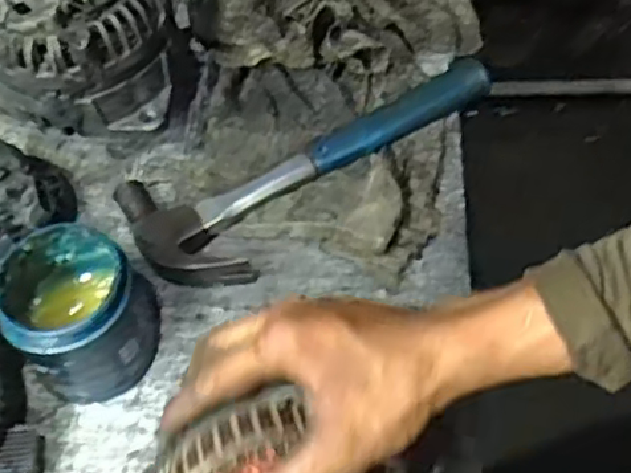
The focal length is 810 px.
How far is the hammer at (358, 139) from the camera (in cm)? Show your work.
Edge pixels: (125, 220), (491, 85)
Physical span across the line of sight ≈ 32.2 cm
Span in pixels = √((491 - 125)² + (220 - 85)²) = 390 px
Depth = focal length · physical span / span in pixels = 810 · 32.2 / 390 = 66.9 cm
